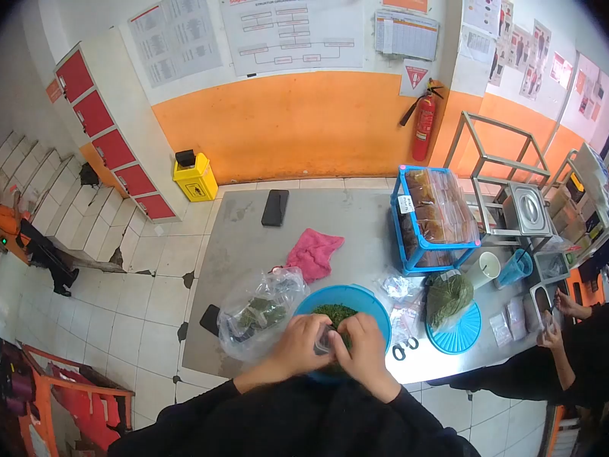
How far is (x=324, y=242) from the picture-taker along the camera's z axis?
0.749 metres

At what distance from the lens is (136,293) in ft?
5.091

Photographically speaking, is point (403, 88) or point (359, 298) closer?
point (359, 298)

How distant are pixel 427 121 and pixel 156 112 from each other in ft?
6.829

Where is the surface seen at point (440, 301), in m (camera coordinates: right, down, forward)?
(0.375, 0.199, 0.539)

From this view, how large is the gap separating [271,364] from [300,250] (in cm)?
42.1

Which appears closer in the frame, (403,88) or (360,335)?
(360,335)

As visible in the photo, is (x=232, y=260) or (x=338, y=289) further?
(x=232, y=260)

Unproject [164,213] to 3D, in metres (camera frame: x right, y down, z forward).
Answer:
(-1.241, -0.140, 1.810)

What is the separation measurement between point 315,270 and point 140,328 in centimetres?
163.4

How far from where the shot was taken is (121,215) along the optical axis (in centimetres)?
176.3

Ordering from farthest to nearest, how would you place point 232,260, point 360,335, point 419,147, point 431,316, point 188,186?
point 188,186 → point 419,147 → point 232,260 → point 431,316 → point 360,335

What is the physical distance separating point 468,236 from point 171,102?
195.5 centimetres

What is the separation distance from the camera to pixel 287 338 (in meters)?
0.375

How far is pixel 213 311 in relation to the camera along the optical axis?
0.649 m

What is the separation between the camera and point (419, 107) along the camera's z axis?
53.56 inches

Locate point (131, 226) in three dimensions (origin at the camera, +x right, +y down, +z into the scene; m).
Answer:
(-1.618, -0.019, 1.754)

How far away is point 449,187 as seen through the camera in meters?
0.621

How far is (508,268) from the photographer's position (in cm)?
53.1

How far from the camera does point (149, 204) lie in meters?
1.720

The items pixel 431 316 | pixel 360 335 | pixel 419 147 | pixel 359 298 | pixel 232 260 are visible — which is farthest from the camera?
pixel 419 147

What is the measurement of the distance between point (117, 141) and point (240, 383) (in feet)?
5.263

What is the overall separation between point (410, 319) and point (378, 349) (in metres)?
0.319
